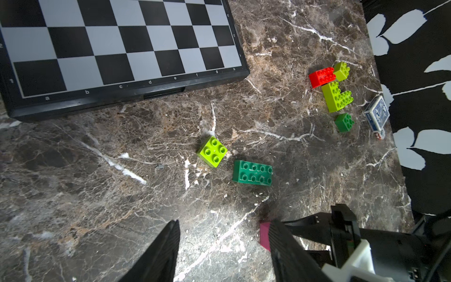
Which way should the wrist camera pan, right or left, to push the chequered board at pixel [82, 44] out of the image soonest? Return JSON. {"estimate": "right"}
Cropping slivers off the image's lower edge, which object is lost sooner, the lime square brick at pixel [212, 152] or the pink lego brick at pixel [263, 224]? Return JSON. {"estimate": "the pink lego brick"}
